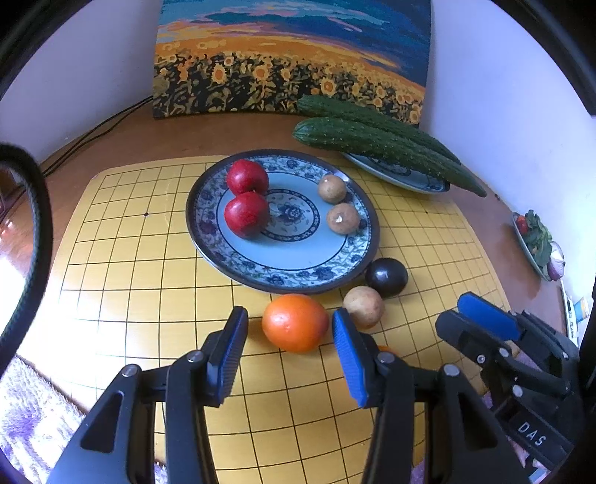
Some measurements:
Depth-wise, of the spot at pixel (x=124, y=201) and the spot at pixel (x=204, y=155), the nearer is the spot at pixel (x=124, y=201).
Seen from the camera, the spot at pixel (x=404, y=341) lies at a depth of 5.3 inches.
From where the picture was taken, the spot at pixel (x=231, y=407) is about 3.9 inches away.
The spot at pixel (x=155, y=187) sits 7.0 inches from the camera.
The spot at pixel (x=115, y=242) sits 5.5 inches from the camera.
